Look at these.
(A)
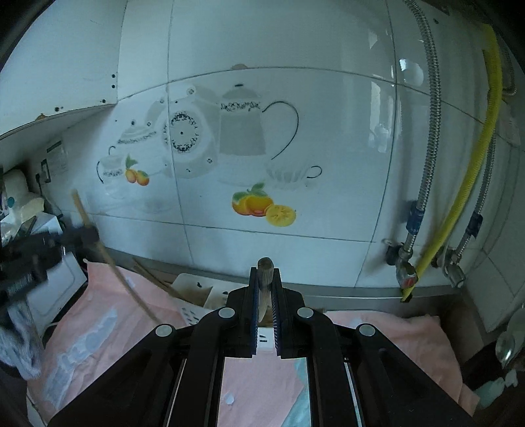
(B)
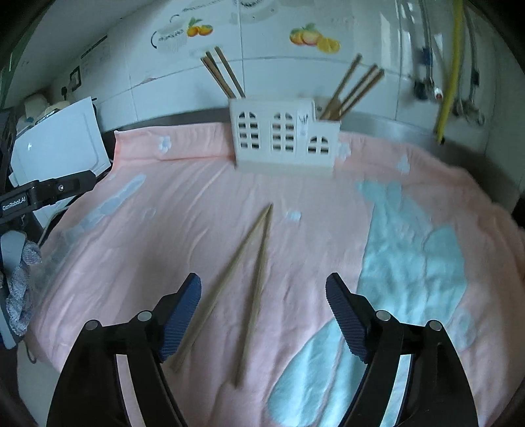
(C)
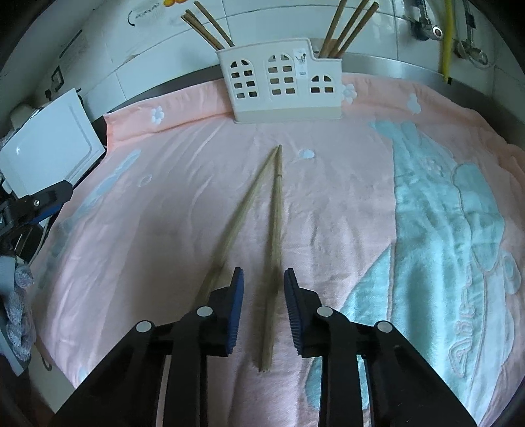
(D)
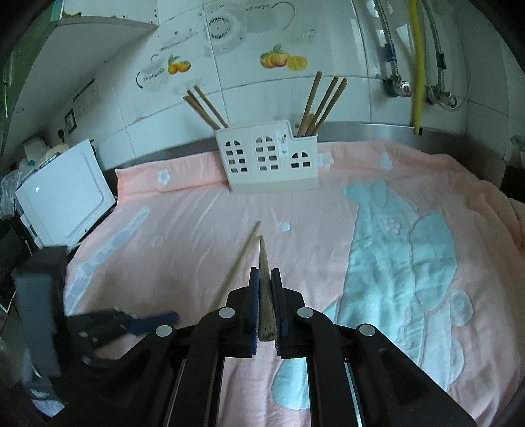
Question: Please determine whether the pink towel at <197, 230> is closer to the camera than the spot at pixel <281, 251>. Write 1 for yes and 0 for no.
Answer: 0

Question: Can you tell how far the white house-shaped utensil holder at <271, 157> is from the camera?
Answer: 366 millimeters

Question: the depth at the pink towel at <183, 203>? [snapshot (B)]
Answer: 309 millimeters

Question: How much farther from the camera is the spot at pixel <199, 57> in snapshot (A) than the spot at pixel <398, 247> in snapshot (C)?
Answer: 77 millimeters

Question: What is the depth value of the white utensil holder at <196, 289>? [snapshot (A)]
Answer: 362 millimeters

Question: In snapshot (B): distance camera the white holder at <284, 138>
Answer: 321 millimeters

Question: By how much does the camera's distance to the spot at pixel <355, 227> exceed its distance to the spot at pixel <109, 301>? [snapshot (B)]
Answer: 77 millimeters

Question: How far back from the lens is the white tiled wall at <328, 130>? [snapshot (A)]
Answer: 234 millimeters

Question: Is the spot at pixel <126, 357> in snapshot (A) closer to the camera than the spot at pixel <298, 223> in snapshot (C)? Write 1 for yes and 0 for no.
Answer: 1

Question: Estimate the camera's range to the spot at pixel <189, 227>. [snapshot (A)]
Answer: 356 millimeters

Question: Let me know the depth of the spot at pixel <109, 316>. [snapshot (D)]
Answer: 150 millimeters

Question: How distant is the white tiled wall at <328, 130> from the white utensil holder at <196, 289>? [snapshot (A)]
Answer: 350 millimeters

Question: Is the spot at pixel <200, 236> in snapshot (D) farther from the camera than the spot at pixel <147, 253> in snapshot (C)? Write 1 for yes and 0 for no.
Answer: 1

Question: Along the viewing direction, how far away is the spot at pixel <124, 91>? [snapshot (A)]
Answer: 240 millimeters

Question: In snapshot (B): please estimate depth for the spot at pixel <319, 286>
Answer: 193 millimeters

